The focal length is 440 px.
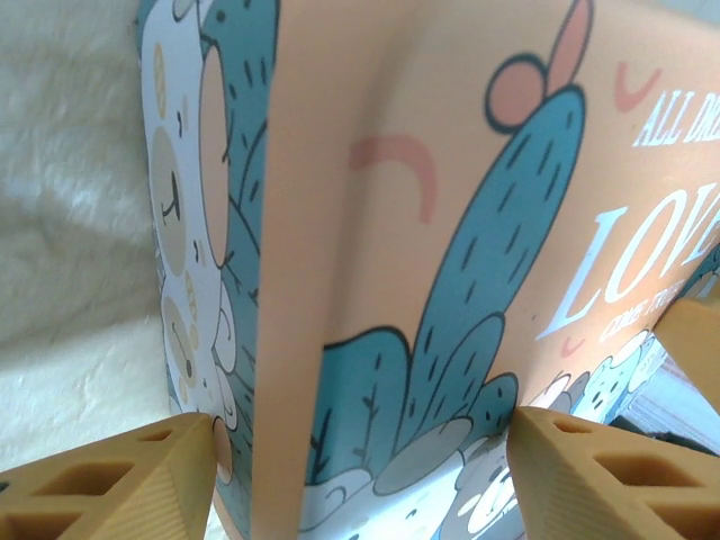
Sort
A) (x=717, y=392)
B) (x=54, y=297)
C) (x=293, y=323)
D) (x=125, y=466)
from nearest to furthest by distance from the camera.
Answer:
(x=293, y=323), (x=125, y=466), (x=54, y=297), (x=717, y=392)

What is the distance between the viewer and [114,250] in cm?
9.7

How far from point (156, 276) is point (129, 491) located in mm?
55

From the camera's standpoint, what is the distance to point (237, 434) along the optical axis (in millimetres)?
71

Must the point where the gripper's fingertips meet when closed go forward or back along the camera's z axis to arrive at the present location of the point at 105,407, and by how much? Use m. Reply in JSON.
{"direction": "forward", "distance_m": 0.022}

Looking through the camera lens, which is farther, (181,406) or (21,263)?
(181,406)

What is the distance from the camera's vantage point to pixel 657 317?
12.7 centimetres

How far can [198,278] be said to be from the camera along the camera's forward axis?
0.235 feet

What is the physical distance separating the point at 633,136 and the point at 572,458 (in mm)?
49

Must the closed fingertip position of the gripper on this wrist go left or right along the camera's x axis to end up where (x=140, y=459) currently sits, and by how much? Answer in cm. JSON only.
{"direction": "left", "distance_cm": 3.6}

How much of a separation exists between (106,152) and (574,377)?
0.113 metres

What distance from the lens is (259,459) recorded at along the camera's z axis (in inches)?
2.54

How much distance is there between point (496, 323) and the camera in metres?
0.065

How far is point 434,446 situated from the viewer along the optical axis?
7.0 cm

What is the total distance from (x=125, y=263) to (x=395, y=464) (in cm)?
7.5

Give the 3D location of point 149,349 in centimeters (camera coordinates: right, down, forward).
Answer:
(-5.4, 2.2, 11.5)

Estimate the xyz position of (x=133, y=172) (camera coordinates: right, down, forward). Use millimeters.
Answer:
(-46, -20, 91)

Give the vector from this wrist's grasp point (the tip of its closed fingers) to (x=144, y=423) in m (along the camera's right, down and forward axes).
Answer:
(-0.062, 0.011, 0.032)

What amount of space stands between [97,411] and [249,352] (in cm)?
8.2

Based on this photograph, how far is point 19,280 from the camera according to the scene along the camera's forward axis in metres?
0.088

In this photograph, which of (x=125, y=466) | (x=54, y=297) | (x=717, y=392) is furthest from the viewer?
(x=717, y=392)

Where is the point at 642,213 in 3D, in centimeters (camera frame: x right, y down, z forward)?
(5.1, -1.0, 7.7)

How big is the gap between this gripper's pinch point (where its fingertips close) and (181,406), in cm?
4.8

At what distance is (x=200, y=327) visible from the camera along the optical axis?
7.8 cm

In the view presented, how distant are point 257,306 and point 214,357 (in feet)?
0.088

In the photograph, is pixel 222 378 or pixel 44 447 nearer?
pixel 222 378

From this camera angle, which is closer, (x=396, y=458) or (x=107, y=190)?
(x=396, y=458)
